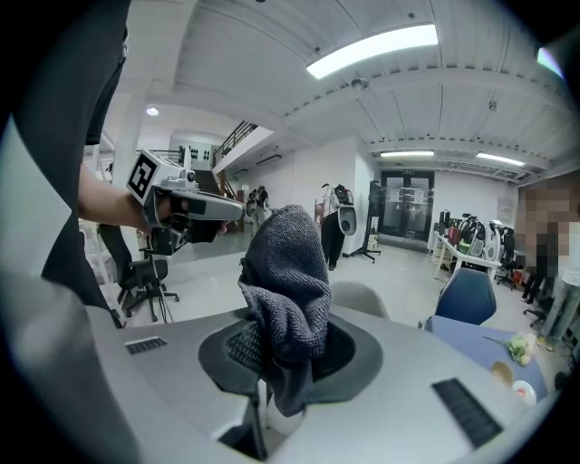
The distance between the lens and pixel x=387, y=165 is 13.0 ft.
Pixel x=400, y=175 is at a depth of 13.4 ft.
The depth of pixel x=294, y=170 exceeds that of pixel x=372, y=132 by 5.0 ft.
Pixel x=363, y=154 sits 10.1 ft from the camera.
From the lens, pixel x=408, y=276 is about 7.0 ft away.
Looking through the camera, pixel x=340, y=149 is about 9.8 ft away.
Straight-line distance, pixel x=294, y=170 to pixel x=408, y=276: 13.2 ft.
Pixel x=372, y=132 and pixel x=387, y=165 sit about 6.7 ft from each other.
